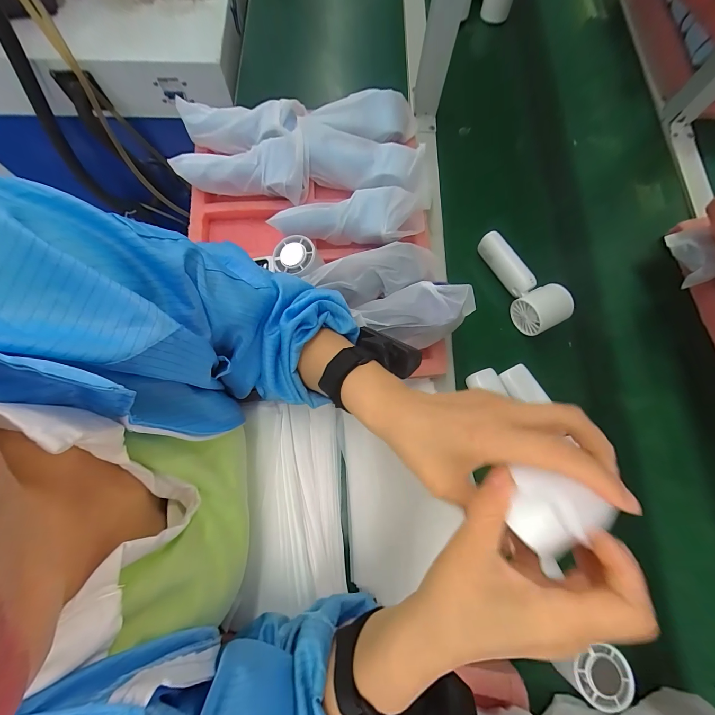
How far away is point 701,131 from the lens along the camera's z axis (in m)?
0.56

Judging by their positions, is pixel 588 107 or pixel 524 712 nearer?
pixel 524 712

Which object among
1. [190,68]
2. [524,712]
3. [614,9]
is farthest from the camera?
[614,9]

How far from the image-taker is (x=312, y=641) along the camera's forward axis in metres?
0.24

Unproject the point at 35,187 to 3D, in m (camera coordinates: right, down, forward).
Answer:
(-0.176, -0.093, 0.176)

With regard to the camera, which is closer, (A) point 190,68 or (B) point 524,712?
(B) point 524,712

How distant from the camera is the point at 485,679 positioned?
316mm

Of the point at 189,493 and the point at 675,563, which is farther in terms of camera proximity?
the point at 675,563

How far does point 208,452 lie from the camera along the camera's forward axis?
0.891 feet

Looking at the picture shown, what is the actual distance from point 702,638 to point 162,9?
4.021 feet

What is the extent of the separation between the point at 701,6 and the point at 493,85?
0.35m

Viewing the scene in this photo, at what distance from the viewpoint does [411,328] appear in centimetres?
37.6

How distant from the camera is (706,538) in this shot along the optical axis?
454 millimetres

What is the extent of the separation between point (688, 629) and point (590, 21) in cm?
118.3

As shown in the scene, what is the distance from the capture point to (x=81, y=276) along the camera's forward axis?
16.8 cm

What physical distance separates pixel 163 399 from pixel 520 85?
2.262 ft

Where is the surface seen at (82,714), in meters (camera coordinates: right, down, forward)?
(-0.117, 0.152, 0.137)

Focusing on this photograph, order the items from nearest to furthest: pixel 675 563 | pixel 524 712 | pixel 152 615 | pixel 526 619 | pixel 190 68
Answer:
pixel 526 619 < pixel 152 615 < pixel 524 712 < pixel 675 563 < pixel 190 68

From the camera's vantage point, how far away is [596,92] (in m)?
0.74

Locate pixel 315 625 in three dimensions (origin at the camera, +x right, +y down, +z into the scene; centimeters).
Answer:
(-3.3, 21.1, 25.3)

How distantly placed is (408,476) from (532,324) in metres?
0.26

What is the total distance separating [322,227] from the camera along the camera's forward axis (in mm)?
419

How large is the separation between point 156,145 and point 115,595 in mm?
800
